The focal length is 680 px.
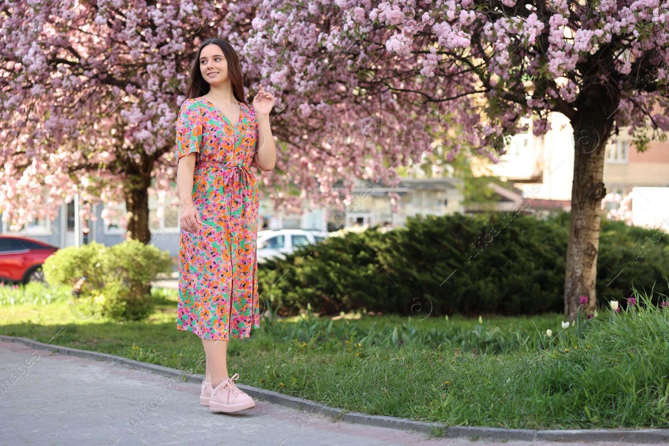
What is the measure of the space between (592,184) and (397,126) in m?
3.88

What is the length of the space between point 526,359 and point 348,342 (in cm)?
200

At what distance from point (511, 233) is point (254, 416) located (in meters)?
6.63

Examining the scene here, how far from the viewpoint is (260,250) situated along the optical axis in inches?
789

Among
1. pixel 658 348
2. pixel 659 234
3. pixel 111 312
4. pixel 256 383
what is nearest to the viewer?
pixel 658 348

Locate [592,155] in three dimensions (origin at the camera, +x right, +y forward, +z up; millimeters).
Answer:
(2742, 7223, 721)

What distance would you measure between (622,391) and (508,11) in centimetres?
402

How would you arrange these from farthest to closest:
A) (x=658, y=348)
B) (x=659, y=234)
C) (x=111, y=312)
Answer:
(x=659, y=234), (x=111, y=312), (x=658, y=348)

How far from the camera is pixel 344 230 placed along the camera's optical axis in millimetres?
11820

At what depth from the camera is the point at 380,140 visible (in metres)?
10.4

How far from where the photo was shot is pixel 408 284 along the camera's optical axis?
9930mm

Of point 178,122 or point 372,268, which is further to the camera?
point 372,268

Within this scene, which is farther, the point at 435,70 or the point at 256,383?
the point at 435,70

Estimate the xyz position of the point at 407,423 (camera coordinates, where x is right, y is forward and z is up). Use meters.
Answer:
(0.42, 3.90, -1.15)

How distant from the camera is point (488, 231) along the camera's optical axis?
9836 millimetres

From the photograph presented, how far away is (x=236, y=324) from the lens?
4508 mm

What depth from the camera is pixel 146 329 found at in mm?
8875

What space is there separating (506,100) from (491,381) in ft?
11.8

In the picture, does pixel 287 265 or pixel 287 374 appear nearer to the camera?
pixel 287 374

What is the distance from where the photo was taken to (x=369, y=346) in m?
6.21

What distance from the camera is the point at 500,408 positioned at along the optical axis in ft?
12.7

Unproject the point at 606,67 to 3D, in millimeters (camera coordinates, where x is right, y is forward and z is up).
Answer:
(2686, 6703, 1540)

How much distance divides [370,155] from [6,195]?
267 inches
